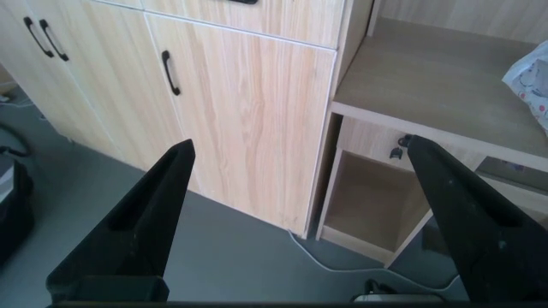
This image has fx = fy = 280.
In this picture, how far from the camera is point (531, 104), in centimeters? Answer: Approximately 52.0 centimeters
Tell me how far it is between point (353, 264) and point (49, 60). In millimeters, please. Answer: Approximately 1324 millimeters
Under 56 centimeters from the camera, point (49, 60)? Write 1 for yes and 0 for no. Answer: 0
